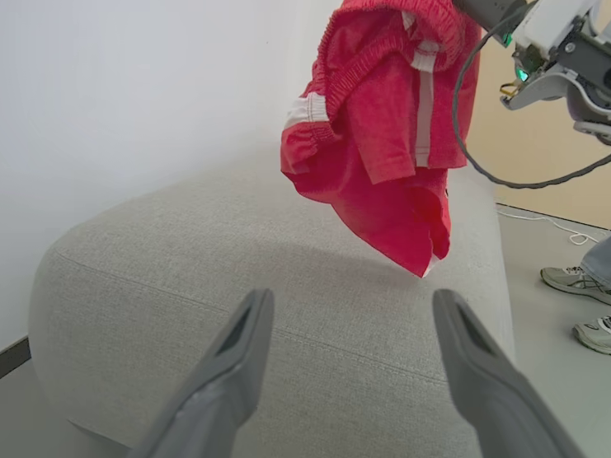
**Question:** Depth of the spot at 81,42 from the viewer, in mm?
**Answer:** 720 mm

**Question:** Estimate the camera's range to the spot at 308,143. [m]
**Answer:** 0.346 m

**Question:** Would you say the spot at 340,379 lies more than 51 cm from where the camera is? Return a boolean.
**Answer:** false

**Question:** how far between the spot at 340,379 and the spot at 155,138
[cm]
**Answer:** 73.9 cm

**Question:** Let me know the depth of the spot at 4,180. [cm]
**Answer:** 66.0 cm

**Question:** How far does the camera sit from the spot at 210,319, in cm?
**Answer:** 39.3 cm

